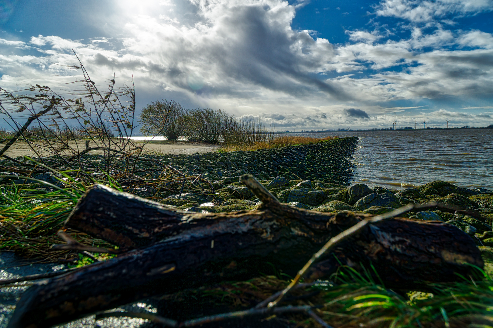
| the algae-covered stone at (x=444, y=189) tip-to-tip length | 0.50 meters |
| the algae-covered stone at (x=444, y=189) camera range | 2.15 meters |
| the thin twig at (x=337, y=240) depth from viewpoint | 0.72 meters |
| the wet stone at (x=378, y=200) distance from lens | 1.64 meters |
